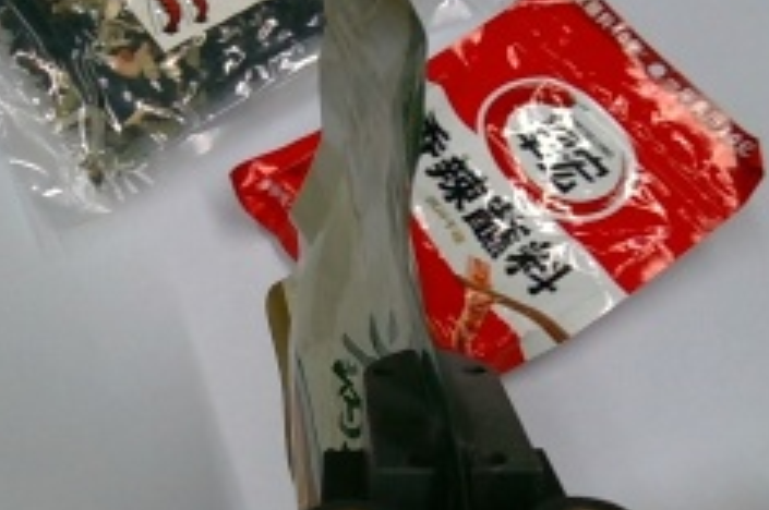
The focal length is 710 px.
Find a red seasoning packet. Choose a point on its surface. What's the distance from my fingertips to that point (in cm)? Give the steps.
Where the fingertips would meet: at (418, 414), depth ≈ 11.2 cm
Red seasoning packet: at (587, 165), depth ≈ 34.3 cm
Forward = object depth - fingertip depth = 34.3 - 11.2 = 23.1 cm
Right of the fingertips ≈ 10.1 cm
Down from the fingertips ≈ -10.4 cm
Distance = sqrt(forward^2 + right^2 + down^2) = sqrt(23.1^2 + 10.1^2 + (-10.4)^2) = 27.3 cm
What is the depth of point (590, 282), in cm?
32.3
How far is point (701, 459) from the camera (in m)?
0.320
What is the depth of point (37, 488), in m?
0.282
